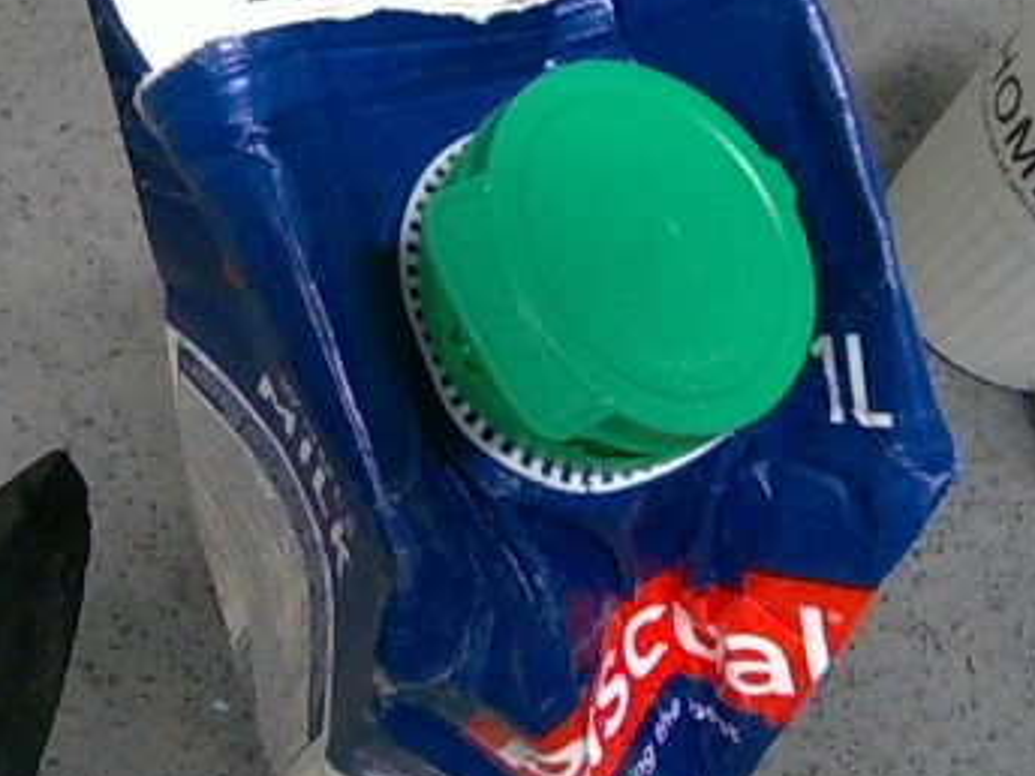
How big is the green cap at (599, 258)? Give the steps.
Actual size: about 2.9 cm
Opposite edges: (480, 130), (750, 421)
Size in pixels = sqrt((750 - 480)^2 + (421 - 130)^2) = 397 px
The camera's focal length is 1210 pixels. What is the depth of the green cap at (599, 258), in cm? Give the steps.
Distance = focal length * actual size / size in pixels = 1210 * 2.9 / 397 = 8.8 cm
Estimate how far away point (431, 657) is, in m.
0.08
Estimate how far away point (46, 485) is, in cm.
9.3
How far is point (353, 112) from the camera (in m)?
0.09
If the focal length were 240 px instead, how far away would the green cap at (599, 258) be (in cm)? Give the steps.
Distance = focal length * actual size / size in pixels = 240 * 2.9 / 397 = 1.8 cm
